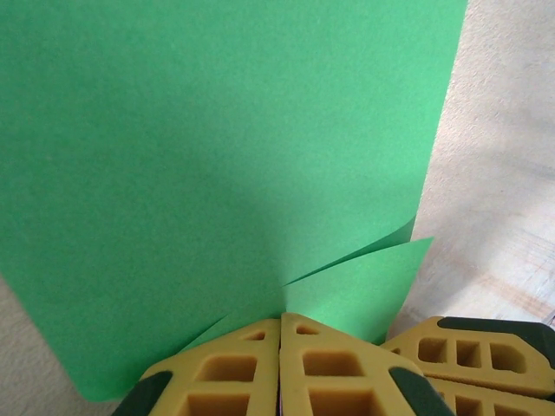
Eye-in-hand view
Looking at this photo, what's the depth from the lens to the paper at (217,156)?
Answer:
6.1 centimeters
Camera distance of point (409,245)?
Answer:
12.1 centimeters
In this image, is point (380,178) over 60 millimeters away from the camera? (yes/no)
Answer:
Yes
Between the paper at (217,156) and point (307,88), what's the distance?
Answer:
2.3 centimeters
